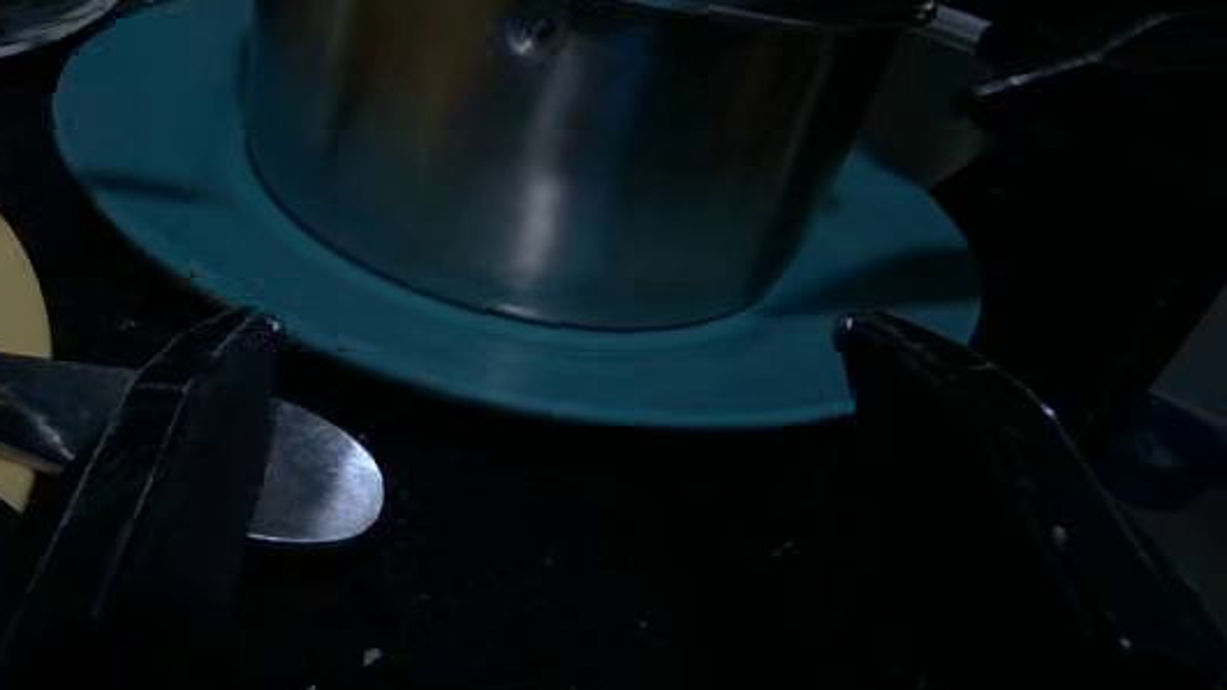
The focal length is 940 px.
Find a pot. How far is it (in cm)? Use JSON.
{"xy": [535, 96], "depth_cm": 16.7}
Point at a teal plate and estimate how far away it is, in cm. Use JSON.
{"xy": [149, 123], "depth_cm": 21.0}
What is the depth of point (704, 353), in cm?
18.4
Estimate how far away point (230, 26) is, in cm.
26.9
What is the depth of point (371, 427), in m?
0.167
